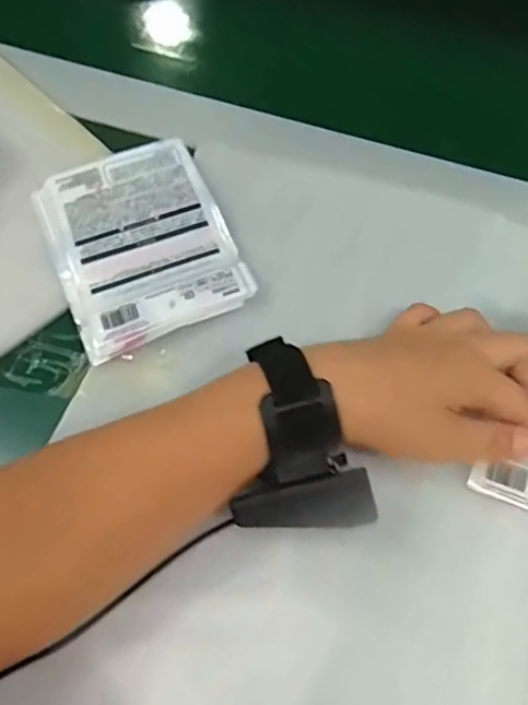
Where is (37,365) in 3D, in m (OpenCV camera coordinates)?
(-0.139, 0.008, 0.387)

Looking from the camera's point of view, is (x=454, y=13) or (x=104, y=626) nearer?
(x=104, y=626)

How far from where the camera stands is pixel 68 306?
15.47 inches

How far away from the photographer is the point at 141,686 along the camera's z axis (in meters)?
0.303

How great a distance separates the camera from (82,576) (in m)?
0.295

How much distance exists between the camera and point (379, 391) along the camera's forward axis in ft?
0.974

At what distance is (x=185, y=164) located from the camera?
42.4cm

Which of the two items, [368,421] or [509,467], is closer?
[368,421]

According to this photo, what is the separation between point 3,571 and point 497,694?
0.239 meters

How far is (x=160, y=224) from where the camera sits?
0.405 meters

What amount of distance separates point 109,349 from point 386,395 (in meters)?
0.170

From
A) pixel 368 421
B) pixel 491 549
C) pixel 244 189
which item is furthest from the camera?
pixel 244 189

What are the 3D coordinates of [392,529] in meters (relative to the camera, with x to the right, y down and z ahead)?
(0.069, 0.095, 0.333)

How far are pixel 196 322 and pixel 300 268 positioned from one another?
0.077 m

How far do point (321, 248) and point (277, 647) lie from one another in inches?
9.29

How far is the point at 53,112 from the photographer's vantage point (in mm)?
597

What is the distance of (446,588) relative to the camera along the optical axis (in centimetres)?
32.4

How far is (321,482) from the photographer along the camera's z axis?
1.018 feet

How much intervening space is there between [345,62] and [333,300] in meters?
0.394

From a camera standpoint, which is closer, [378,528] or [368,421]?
[368,421]

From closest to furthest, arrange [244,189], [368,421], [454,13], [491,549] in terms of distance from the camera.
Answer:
[368,421]
[491,549]
[244,189]
[454,13]

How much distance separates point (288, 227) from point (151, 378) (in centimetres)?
13.5

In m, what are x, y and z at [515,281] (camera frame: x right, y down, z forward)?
(0.165, -0.047, 0.396)
